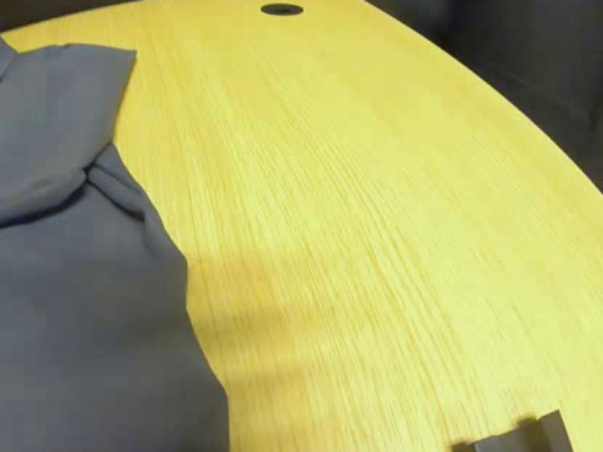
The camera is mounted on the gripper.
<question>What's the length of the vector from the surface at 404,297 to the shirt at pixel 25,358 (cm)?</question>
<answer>approx 19.4 centimetres</answer>
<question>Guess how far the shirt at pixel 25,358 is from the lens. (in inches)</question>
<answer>Looks like 7.3 inches.</answer>
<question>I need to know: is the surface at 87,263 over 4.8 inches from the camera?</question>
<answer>yes</answer>
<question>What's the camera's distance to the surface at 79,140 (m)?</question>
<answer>Approximately 0.297 metres.</answer>
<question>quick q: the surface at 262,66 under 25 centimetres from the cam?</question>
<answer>no</answer>
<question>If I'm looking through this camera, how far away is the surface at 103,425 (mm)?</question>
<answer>Around 166 millimetres.</answer>
